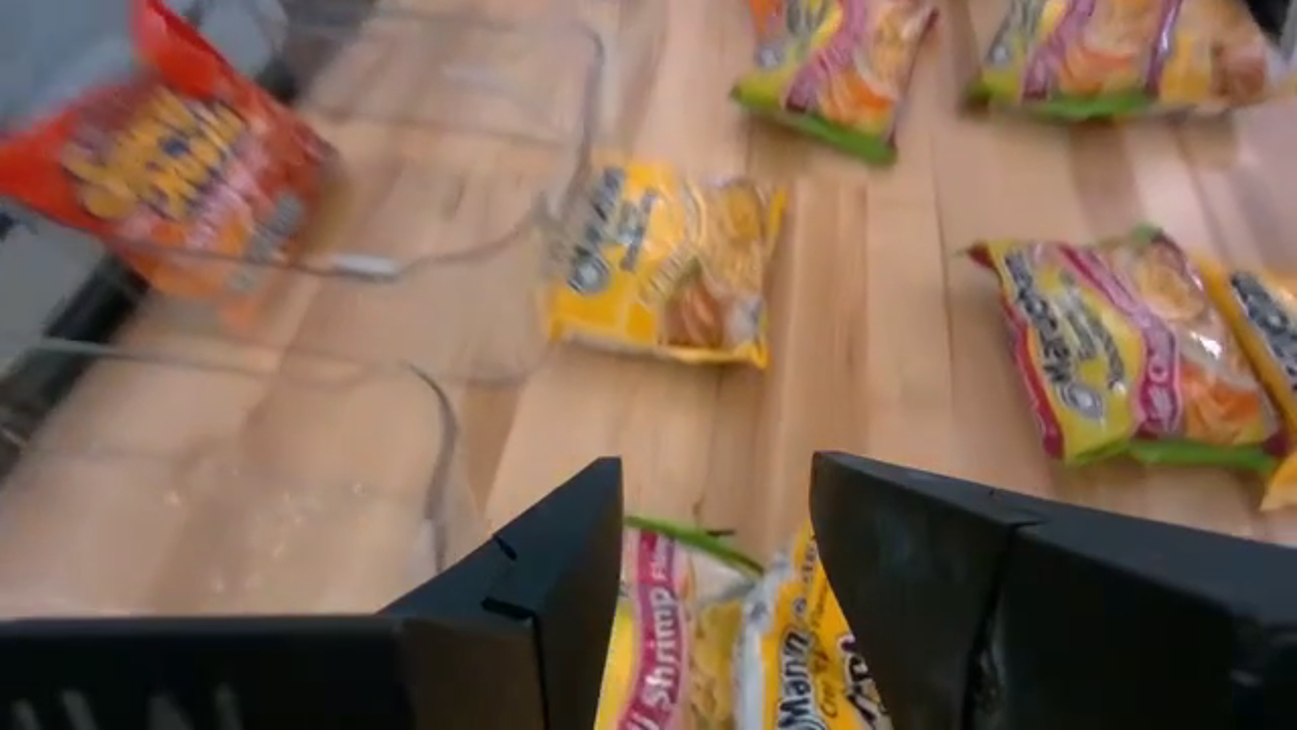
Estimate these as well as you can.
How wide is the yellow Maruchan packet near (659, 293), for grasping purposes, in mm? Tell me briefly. Just about 99 millimeters.
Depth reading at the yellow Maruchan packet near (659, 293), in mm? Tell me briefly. Estimated at 327 millimeters.
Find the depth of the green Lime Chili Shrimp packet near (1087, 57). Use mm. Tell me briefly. Estimated at 466 millimeters.
